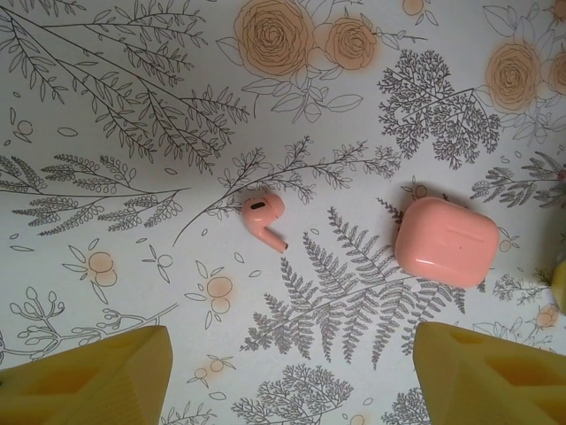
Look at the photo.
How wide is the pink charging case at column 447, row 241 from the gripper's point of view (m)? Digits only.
0.058
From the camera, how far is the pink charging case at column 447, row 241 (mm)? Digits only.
184
